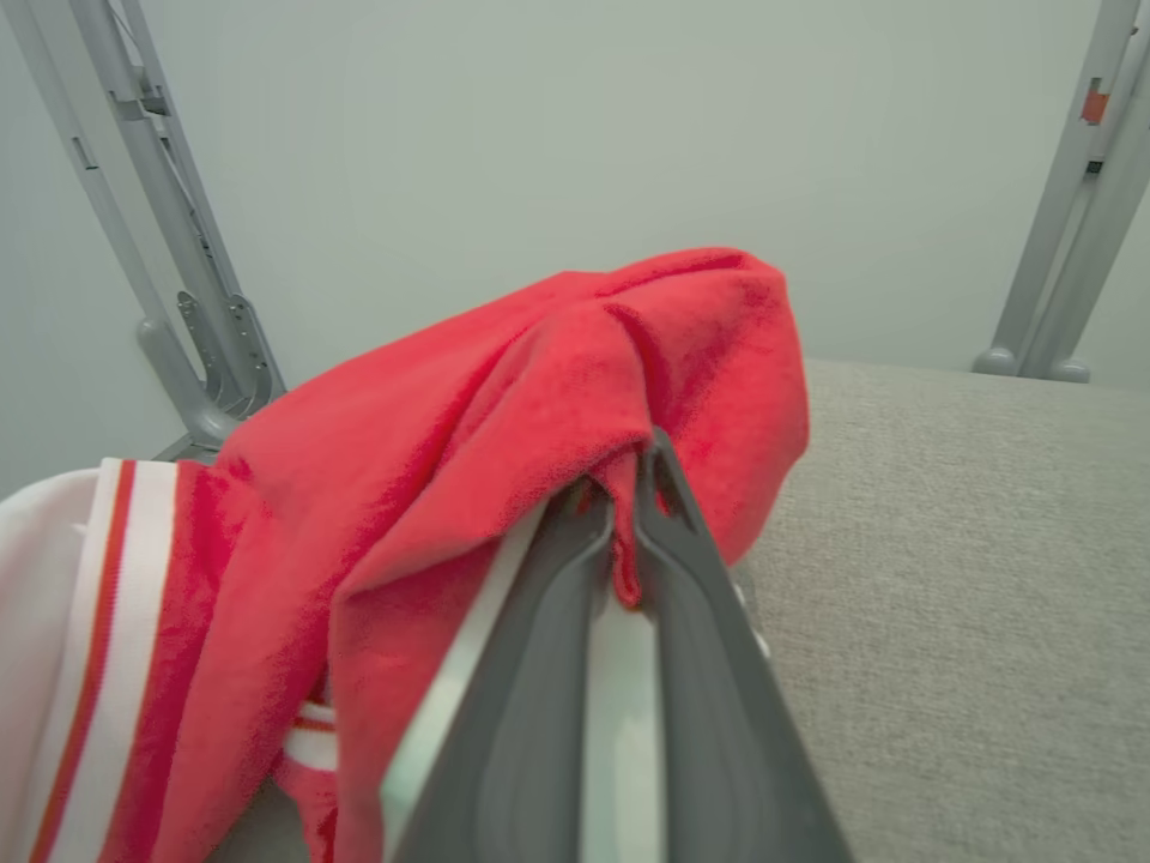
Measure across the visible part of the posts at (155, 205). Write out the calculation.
Physical span ≈ 13.4 cm
Edges: (102, 227), (203, 186)
Span in pixels = √((203 − 102)² + (227 − 186)²) = 109 px
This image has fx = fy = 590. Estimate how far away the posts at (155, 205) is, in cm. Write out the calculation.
Distance from the camera = focal length × physical span ÷ span in pixels = 590 × 13.4 ÷ 109 = 72.5 cm
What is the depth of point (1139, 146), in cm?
48.3
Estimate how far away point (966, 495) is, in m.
0.247
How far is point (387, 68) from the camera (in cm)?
61.4
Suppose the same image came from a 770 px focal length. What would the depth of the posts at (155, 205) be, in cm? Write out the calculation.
Distance from the camera = focal length × physical span ÷ span in pixels = 770 × 13.4 ÷ 109 = 94.7 cm
